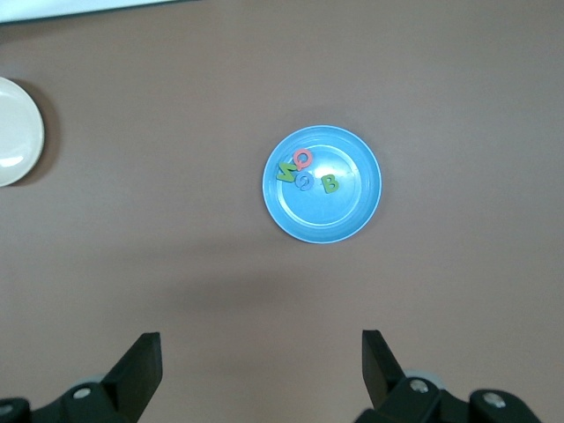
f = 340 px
Question: How far off is the blue plate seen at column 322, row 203 from the hand's fingertips?
A: 24.9 cm
B: 43.8 cm
Answer: B

